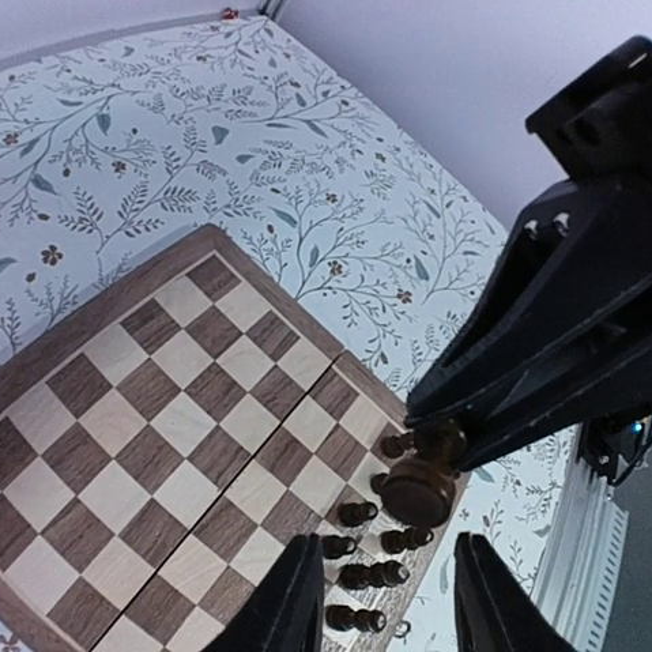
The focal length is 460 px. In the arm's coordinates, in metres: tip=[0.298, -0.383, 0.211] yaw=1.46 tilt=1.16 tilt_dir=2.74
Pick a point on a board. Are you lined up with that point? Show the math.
Board: at (193, 428)
Where the gripper would land if it went straight down: (211, 575)
Offset right in the image ~ -0.022 m
Offset up in the image ~ 0.084 m
Image right, in the arm's axes = (cos(yaw), sin(yaw)) = (cos(1.46), sin(1.46)) = (0.111, 0.994)
Image up, in the arm's axes = (-sin(yaw), cos(yaw)) = (-0.994, 0.111)
Move = offset right * image right + offset up * image up = -0.022 * (0.111, 0.994) + 0.084 * (-0.994, 0.111) = (-0.086, -0.013) m
New position = tip + move = (0.298, -0.383) + (-0.086, -0.013) = (0.212, -0.396) m
Distance to move = sqrt((-0.086)**2 + (-0.013)**2) = 0.087 m
Lined up (within 0.02 m)? 0.087 >= 0.02, so no
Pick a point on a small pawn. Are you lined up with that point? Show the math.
Small pawn: at (354, 515)
Where the gripper would land if it went straight down: (211, 575)
Offset right in the image ~ 0.082 m
Offset up in the image ~ 0.047 m
Image right, in the arm's axes = (cos(yaw), sin(yaw)) = (cos(1.46), sin(1.46)) = (0.111, 0.994)
Image up, in the arm's axes = (-sin(yaw), cos(yaw)) = (-0.994, 0.111)
Move = offset right * image right + offset up * image up = 0.082 * (0.111, 0.994) + 0.047 * (-0.994, 0.111) = (-0.038, 0.087) m
New position = tip + move = (0.298, -0.383) + (-0.038, 0.087) = (0.260, -0.296) m
Distance to move = sqrt((-0.038)**2 + 0.087**2) = 0.095 m
Lined up (within 0.02 m)? 0.095 >= 0.02, so no
